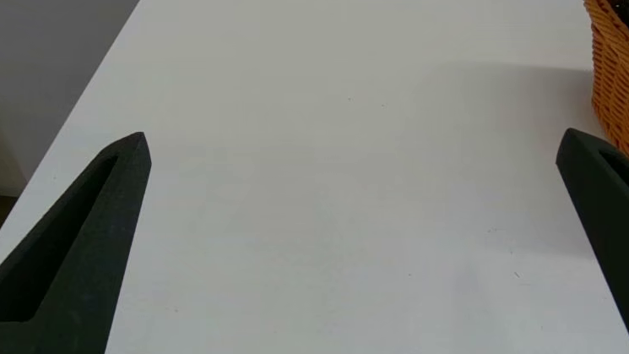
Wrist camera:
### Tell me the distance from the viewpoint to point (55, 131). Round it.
In this image, the depth of point (55, 131) is roughly 1.05 m.

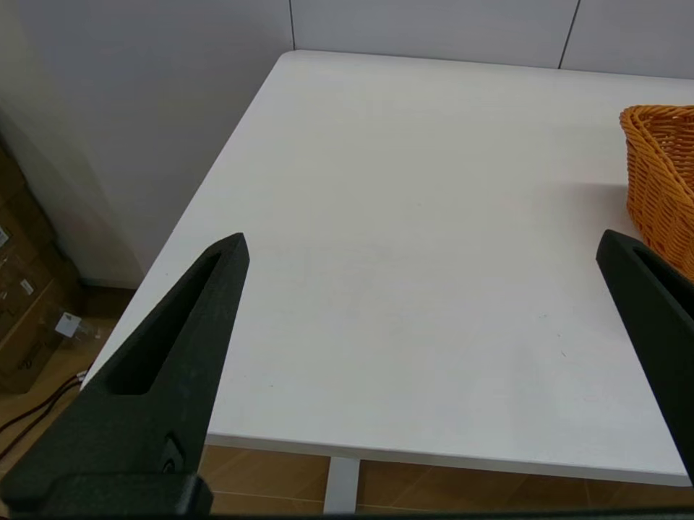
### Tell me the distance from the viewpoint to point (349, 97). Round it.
In this image, the depth of point (349, 97) is roughly 0.61 m.

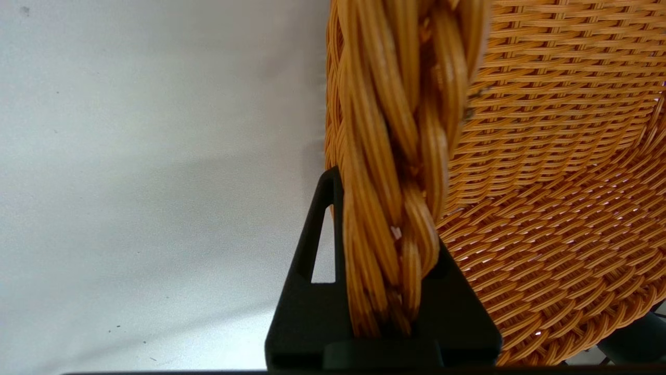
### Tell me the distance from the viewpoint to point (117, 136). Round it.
In this image, the depth of point (117, 136) is roughly 0.12 m.

